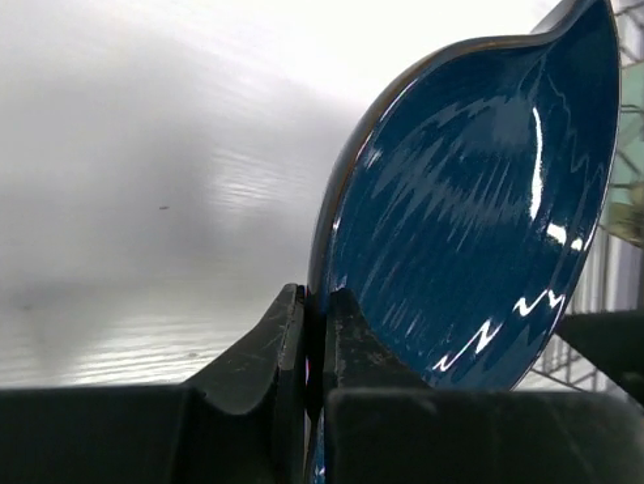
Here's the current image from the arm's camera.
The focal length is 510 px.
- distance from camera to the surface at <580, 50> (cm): 17.4
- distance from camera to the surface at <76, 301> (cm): 21.5
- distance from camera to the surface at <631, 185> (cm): 54.5
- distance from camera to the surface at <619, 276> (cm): 77.4
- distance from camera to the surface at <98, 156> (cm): 21.6
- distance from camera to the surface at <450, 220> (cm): 17.7
